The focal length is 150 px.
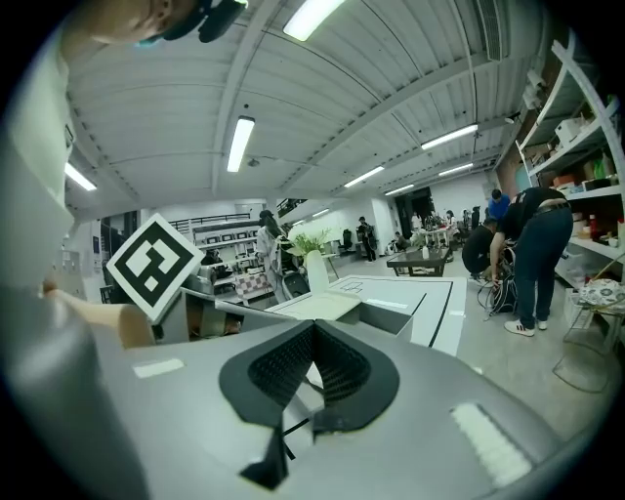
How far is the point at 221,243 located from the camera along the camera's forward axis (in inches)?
112.74

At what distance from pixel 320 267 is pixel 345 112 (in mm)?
2439

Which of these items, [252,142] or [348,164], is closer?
[252,142]

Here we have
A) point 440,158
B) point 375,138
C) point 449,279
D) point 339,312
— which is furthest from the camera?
point 440,158

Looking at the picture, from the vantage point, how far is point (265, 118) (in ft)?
5.203

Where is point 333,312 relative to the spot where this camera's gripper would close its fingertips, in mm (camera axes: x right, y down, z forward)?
(48, 87, 192)

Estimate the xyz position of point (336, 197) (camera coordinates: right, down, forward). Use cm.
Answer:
(72.7, -165.1, 467.7)

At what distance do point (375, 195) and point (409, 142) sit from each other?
2.106m

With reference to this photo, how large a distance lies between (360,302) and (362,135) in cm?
306.2

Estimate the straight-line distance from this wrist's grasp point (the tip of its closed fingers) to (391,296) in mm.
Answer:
460

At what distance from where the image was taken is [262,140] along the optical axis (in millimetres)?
2017

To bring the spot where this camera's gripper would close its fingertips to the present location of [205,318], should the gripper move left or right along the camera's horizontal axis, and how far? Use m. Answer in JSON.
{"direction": "left", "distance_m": 0.080}

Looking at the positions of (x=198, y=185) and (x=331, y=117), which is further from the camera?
(x=198, y=185)

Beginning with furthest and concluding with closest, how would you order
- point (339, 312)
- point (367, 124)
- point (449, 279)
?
1. point (367, 124)
2. point (449, 279)
3. point (339, 312)

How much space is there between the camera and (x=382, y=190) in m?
4.512

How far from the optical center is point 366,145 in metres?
2.646

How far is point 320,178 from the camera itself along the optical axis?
12.686 ft

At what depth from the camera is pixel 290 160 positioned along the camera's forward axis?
2802 mm

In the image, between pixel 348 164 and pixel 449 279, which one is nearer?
pixel 449 279

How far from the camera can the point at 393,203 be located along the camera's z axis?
4.630 m

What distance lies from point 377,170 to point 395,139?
79.5 centimetres

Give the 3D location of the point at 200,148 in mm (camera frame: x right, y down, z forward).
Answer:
(-1788, -1558, 1715)

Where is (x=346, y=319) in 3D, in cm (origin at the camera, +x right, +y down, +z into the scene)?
(7.2, 16.3, 31.1)

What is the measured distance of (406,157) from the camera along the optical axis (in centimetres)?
296.2

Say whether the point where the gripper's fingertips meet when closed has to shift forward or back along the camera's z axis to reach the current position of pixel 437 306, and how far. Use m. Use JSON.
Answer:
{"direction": "forward", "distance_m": 0.206}

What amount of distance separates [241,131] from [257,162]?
770 millimetres

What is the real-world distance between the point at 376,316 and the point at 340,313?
9.0 cm
